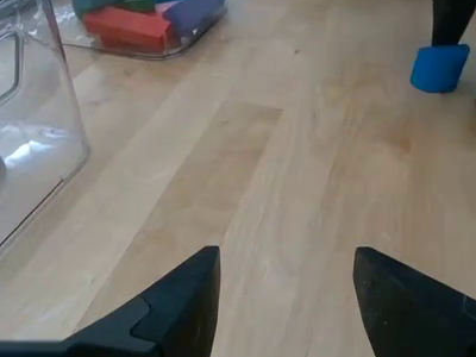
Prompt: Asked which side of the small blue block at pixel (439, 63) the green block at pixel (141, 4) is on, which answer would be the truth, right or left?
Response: left

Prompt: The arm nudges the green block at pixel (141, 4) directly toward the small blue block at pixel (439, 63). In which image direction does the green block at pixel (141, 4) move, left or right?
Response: right

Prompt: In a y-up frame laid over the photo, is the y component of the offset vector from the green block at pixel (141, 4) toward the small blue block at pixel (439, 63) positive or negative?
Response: negative

